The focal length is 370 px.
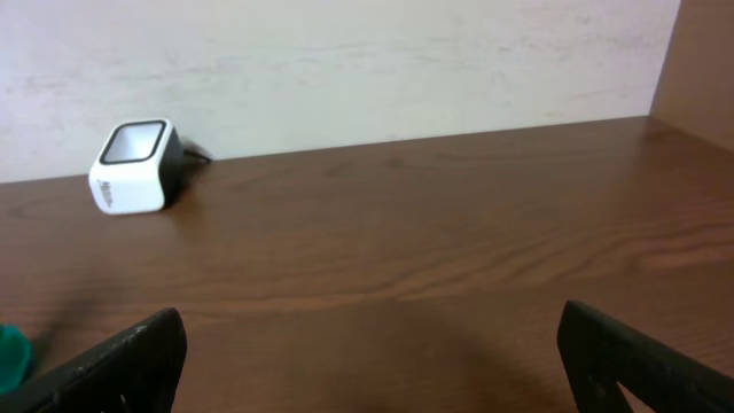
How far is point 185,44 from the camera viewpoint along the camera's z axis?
0.512 metres

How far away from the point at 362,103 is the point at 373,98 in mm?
18

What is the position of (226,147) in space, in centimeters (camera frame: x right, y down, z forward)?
(-21.9, -9.2, 59.3)

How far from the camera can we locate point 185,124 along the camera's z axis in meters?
0.569

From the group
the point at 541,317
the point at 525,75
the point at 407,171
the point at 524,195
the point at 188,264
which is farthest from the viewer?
the point at 525,75

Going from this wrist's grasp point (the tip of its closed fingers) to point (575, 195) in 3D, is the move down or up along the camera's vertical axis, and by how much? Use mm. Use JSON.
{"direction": "up", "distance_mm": 46}

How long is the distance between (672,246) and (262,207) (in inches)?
17.29

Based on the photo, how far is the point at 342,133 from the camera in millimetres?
598

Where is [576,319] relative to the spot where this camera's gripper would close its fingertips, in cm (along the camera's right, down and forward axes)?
(5.1, -0.8, -0.7)

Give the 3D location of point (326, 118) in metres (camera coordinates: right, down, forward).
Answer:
(-0.058, -0.135, 0.584)

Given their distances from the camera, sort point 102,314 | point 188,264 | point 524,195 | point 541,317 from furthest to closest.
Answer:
point 524,195 > point 188,264 > point 102,314 > point 541,317

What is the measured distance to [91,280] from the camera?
1.219ft

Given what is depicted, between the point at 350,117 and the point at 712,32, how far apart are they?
1.701 feet

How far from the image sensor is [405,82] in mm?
565

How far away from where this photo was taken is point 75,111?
54.5 cm

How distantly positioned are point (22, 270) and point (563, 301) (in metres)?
0.539

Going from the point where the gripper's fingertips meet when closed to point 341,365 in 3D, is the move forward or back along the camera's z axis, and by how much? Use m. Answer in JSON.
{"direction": "forward", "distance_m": 0.175}

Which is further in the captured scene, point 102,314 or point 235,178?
point 235,178

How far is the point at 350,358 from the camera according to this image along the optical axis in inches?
10.80

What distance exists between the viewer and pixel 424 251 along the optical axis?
1.216 ft

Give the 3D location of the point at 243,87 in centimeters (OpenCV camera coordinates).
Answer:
(-17.7, -17.3, 54.8)

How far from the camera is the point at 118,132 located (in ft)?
1.639

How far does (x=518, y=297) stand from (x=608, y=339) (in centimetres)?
25.3

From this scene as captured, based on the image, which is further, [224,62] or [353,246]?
[224,62]

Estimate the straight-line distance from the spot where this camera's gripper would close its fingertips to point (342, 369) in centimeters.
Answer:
19.2

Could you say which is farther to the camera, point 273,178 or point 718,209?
point 273,178

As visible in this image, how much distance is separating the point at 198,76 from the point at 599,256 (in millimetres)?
548
